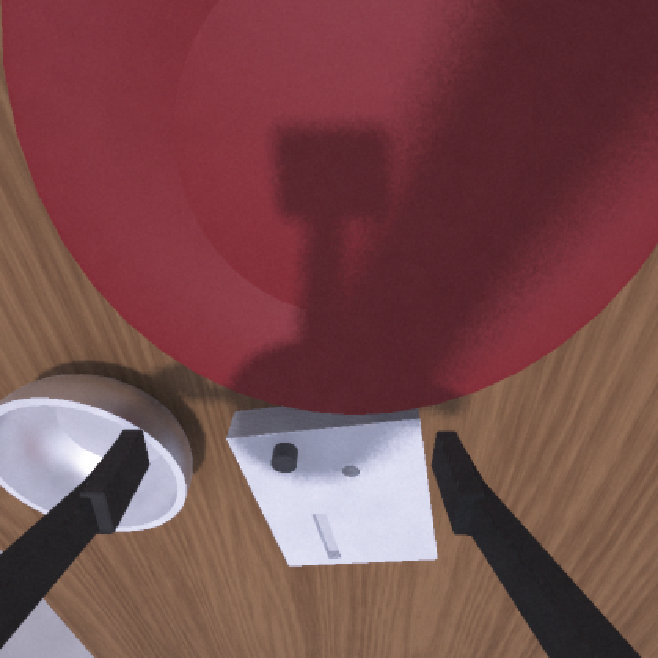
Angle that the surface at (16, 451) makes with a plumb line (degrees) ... 15
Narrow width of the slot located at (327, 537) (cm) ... 0.9
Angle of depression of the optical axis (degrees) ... 56
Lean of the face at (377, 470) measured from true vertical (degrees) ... 90
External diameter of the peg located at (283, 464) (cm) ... 1.3
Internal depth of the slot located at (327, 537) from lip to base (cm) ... 0.5
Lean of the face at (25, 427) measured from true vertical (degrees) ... 33
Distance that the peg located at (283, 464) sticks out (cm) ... 0.8
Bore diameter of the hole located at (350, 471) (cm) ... 1.0
